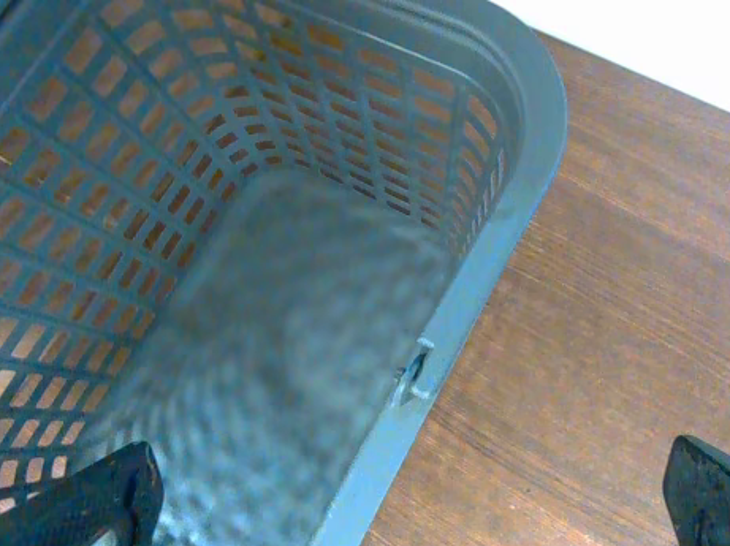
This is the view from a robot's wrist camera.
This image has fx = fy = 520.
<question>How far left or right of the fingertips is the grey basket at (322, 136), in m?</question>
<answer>0.08 m to the left</answer>
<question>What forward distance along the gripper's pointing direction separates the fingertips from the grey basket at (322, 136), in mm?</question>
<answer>358 mm</answer>
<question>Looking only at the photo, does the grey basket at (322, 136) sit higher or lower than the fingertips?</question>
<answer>higher</answer>
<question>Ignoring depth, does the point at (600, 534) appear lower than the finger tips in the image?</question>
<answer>yes</answer>
